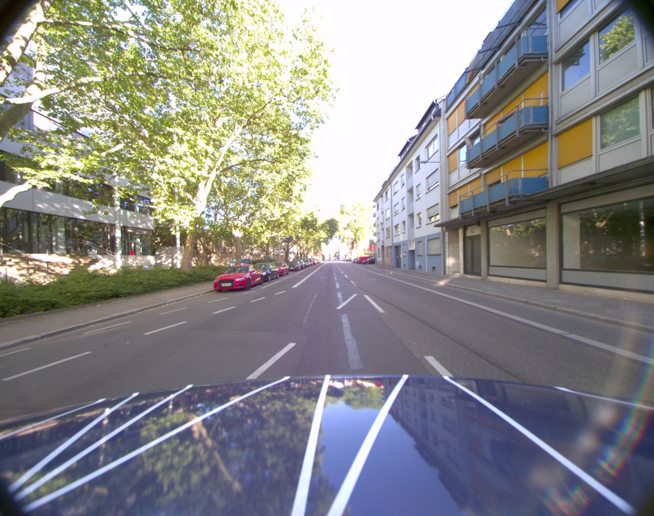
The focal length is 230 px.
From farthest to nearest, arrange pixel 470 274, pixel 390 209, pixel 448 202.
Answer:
pixel 390 209, pixel 448 202, pixel 470 274

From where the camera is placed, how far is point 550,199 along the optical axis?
848 cm

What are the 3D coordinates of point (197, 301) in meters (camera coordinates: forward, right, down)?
(10.23, -5.82, 1.85)

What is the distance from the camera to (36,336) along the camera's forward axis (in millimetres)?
5600

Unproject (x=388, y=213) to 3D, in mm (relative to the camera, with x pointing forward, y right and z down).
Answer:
(35408, 9233, -7273)

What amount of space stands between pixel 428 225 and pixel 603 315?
15085mm

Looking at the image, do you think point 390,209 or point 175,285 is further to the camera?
point 390,209

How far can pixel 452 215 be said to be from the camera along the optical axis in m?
16.6

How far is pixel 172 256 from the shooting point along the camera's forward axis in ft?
121

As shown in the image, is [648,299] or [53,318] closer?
[648,299]

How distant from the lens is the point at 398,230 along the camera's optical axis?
99.7 feet

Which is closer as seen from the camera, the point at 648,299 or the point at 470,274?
the point at 648,299

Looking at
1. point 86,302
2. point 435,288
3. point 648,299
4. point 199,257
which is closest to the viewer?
point 648,299

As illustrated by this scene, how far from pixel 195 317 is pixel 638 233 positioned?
72.9ft

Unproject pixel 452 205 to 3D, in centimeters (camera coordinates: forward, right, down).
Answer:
(1648, 889, -398)

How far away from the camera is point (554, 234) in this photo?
350 inches

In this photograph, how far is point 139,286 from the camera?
10.8 m

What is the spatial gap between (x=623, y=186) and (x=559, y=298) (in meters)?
3.80

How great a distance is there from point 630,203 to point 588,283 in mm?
2726

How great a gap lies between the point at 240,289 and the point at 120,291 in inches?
188

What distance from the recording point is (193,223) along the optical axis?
48.3 feet

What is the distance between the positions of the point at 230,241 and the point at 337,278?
34.9m

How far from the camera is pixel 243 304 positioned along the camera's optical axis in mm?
9062
